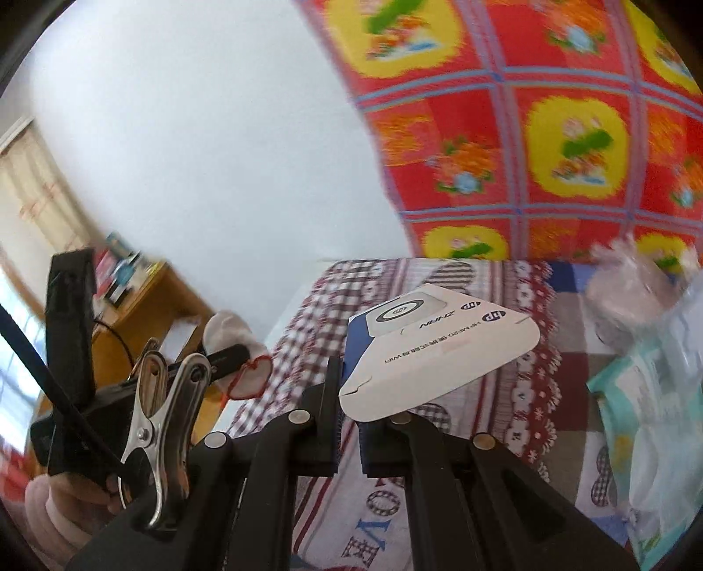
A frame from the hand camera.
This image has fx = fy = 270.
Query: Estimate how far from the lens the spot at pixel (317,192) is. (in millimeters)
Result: 367 mm from the camera.
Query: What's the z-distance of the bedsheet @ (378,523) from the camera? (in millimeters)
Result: Close to 167 mm.
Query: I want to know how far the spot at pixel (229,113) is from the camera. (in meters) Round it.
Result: Somewhere near 0.30 m.
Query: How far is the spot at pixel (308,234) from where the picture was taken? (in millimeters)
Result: Approximately 447 mm.
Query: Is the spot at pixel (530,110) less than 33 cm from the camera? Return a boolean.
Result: True
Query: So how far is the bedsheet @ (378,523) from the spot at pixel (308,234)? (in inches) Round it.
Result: Straight line: 16 in.
